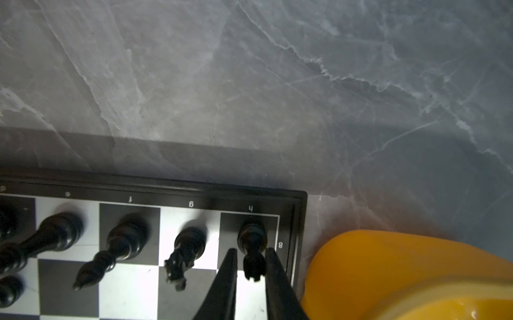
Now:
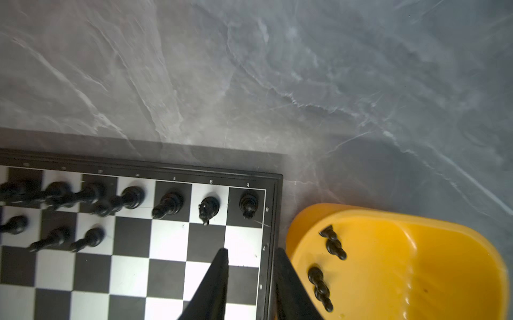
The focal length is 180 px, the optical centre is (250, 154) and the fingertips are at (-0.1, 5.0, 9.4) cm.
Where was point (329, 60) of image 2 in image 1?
[385, 2]
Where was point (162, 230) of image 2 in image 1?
[116, 278]
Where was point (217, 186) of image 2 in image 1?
[201, 211]
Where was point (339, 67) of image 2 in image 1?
[400, 14]
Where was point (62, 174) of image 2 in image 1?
out of view
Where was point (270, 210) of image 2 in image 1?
[285, 246]
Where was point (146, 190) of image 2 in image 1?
[85, 218]
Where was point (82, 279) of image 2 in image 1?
out of view
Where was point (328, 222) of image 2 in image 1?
[411, 310]
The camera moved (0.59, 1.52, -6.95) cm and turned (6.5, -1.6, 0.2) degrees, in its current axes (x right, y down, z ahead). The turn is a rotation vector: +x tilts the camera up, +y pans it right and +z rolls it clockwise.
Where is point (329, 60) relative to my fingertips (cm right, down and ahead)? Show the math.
Match in image 1: (385, 2)
Lens distortion: small
Without the rotation = (385, 2) rotated by (-6.5, 1.6, -0.2) degrees = (381, 31)
Shift in x = 381 - 329 = 52 px
Pixels from centre = 381 - 250 = 131 px
Depth = (focal length × move right - pixels from centre × move ahead) / shift = (180 × 0.59 - 131 × (-6.95)) / 52 = (106.2 - (-910.45)) / 52 = 1016.65 / 52 = 19.6 cm
Right of the camera ≈ 8.7 cm
Down from the camera ≈ -9.7 cm
Offset = (right, down, depth) - fingertips = (8.7, -9.7, 19.6) - (-0.1, 5.0, 9.4) = (8.8, -14.7, 10.2) cm
If I closed now, would that point be between the fingertips? no
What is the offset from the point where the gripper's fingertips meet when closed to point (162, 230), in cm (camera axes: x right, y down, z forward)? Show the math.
Match in image 1: (116, 278)
Lens distortion: small
Without the rotation = (116, 278) rotated by (-6.5, 1.6, -0.2) degrees = (113, 308)
Shift in y = 308 - 230 = 78 px
Pixels from centre = 308 - 154 = 154 px
Depth = (focal length × move down - pixels from centre × move ahead) / shift = (180 × 1.52 - 154 × (-6.95)) / 78 = (273.6 - (-1070.3)) / 78 = 1343.9 / 78 = 17.2 cm
Right of the camera ≈ -8.4 cm
Down from the camera ≈ 6.8 cm
Offset = (right, down, depth) - fingertips = (-8.4, 6.8, 17.2) - (-0.1, 5.0, 9.4) = (-8.3, 1.8, 7.8) cm
If I closed now, would that point be between the fingertips? no
